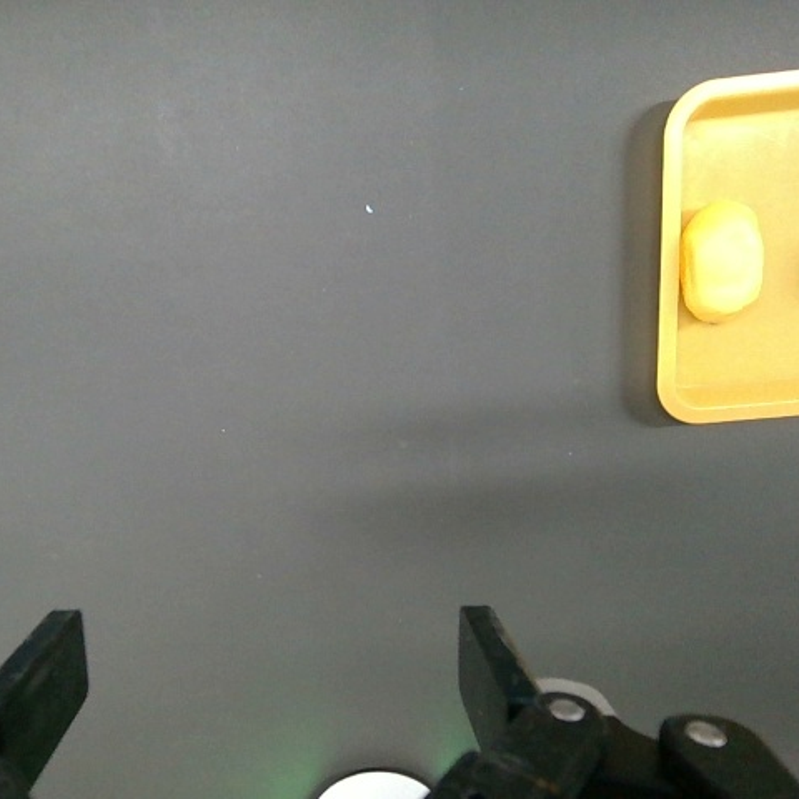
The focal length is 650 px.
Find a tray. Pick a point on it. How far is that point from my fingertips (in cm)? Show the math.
Where the fingertips would meet: pixel (274, 650), depth: about 16.4 cm
Tray: pixel (754, 140), depth: about 49.9 cm
Forward = object depth - fingertip depth = 49.9 - 16.4 = 33.5 cm
Right of the fingertips: about 35.4 cm
Down from the fingertips: about -27.0 cm
Straight-line distance = sqrt(forward^2 + right^2 + down^2) = sqrt(33.5^2 + 35.4^2 + (-27.0)^2) = 55.7 cm
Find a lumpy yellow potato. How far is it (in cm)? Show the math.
Pixel: (721, 248)
Opposite edges: (722, 200), (722, 320)
Apparent span = 320 - 200 = 120 px
True span: about 9.2 cm
Depth = focal length * true span / apparent span = 650 * 9.2 / 120 = 49.8 cm
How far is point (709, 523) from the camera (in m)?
0.577
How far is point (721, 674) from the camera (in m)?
0.613
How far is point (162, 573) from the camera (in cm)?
60.8
